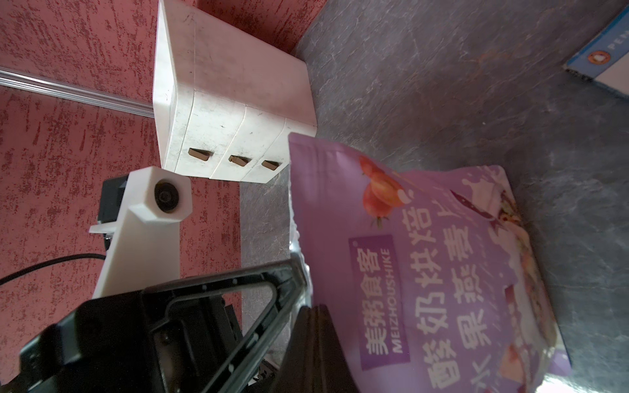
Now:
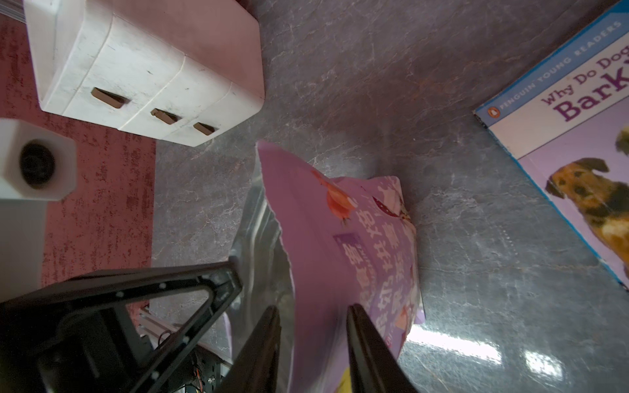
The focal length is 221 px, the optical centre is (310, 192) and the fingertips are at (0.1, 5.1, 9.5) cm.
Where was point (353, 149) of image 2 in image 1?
[411, 152]
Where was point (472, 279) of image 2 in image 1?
[623, 298]
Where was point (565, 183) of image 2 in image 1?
out of view
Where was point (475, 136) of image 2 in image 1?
[575, 96]
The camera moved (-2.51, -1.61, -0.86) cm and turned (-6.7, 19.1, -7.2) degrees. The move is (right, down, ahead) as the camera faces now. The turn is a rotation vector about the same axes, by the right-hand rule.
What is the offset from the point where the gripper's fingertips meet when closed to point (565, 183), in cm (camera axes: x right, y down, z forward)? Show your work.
In image 1: out of view, so can't triangulate
Estimated depth ≈ 20.0 cm
Right of the camera = (x − centre x) × depth / focal length = (565 − 310) × 20.0 / 221 = 23.1 cm
Down from the camera = (y − centre y) × depth / focal length = (183 − 192) × 20.0 / 221 = -0.8 cm
From the fingertips = (right, down, depth) − fingertips = (23.1, -0.8, 20.0) − (0.1, 5.1, 9.5) = (23.0, -5.9, 10.5) cm
Between the fingers? no
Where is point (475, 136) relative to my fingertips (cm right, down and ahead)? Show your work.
In image 1: (575, 96)
Lens distortion: small, but non-square pixels can throw off triangulation
Estimated depth ≈ 24.4 cm
Right of the camera ≈ 18.2 cm
Down from the camera ≈ -5.8 cm
From the fingertips = (right, down, depth) − fingertips = (18.2, -5.8, 24.4) − (0.1, 5.1, 9.5) = (18.1, -10.9, 14.9) cm
Between the fingers? no
